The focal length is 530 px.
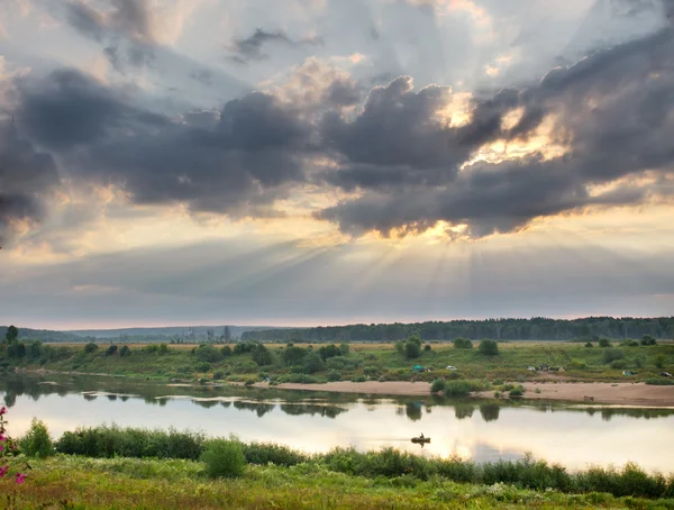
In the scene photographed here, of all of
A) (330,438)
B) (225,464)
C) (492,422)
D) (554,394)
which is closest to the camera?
(225,464)

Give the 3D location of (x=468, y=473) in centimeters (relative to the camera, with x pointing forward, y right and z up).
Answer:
(2316, 577, -955)

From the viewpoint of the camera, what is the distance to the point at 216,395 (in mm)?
71500

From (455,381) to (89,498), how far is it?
210ft

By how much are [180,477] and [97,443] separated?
1101cm

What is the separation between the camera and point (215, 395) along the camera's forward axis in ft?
235

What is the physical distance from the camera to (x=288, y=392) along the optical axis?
75438 millimetres

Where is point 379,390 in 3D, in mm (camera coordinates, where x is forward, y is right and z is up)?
(76000, 6042, -19415)

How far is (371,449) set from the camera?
3123 centimetres

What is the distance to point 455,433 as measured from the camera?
41.3 meters

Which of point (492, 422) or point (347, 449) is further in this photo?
point (492, 422)

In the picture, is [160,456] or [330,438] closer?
[160,456]

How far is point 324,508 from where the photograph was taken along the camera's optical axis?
12086mm

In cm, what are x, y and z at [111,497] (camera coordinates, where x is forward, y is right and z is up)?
(1311, -557, -599)

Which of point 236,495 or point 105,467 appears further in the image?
point 105,467

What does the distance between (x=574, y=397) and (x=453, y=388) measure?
14.5m

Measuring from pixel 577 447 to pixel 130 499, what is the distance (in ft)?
103

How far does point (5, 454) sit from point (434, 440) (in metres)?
34.5

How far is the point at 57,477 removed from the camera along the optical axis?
1689cm

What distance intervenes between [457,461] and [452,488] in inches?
265

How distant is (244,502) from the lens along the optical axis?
12922 mm

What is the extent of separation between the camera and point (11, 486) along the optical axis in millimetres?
14203

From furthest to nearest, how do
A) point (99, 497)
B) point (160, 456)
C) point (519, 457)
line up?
point (519, 457)
point (160, 456)
point (99, 497)
